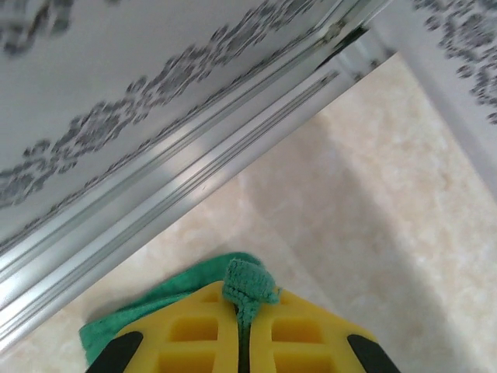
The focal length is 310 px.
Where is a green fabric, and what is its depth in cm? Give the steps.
Location: (99, 332)
Edge pixels: (83, 347), (245, 253)
Apparent size = √((245 − 83)² + (347 − 253)²) = 187 px
Actual size ≈ 14.3 cm
Depth = focal length × actual size ÷ apparent size = 310 × 14.3 ÷ 187 = 23.7 cm
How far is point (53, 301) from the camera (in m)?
0.23
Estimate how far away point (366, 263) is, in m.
0.31
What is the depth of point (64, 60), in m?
0.11
